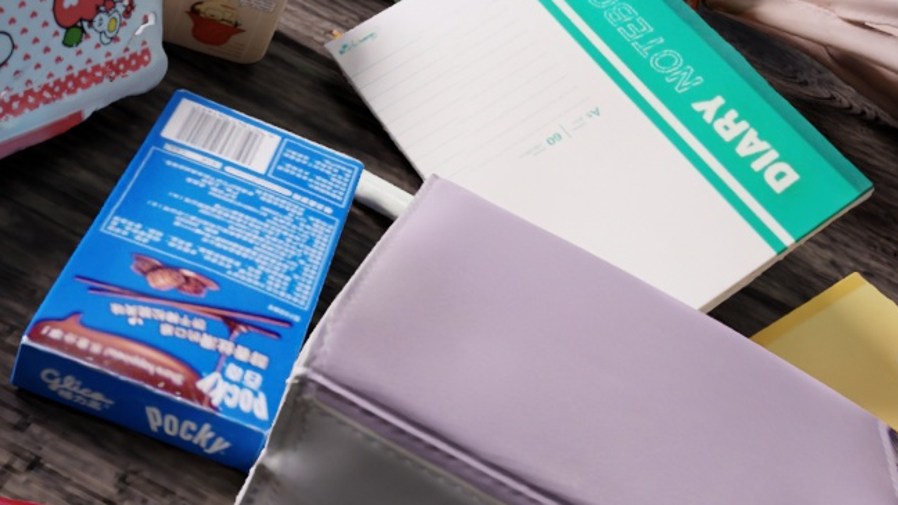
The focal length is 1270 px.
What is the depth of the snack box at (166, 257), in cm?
46.9
